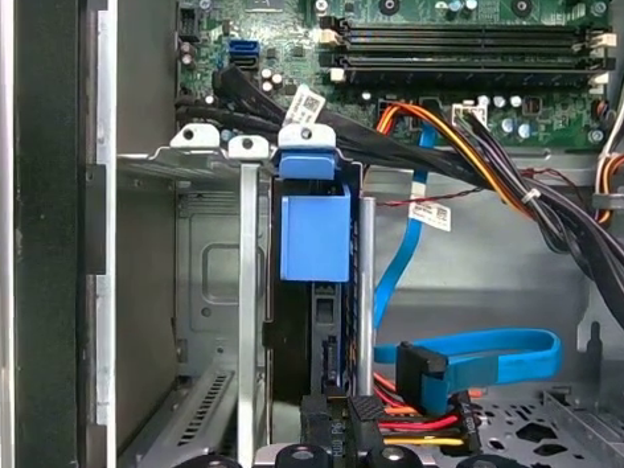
From where the picture was taken, the red-yellow-black power leads at (415, 417) are about 175 millimeters away.
The offset in depth of the drive cage at (208, 290) relative to the disk at (316, 317) is 151 millimeters.
Measured from the camera, the spot at (343, 46) is 288 millimeters away.
The spot at (57, 241) has a depth from the camera of 146 millimeters.
Of the spot at (82, 327) and the spot at (189, 356), the lower depth value goes to the spot at (82, 327).
When the spot at (553, 284) and the spot at (349, 386) are compared by camera distance, the farther is the spot at (553, 284).
In the real scene, the spot at (82, 327) and the drive cage at (208, 290) are separated by 170 millimeters, point to point.
From where the picture was taken, the spot at (553, 247) is about 253 millimeters away.
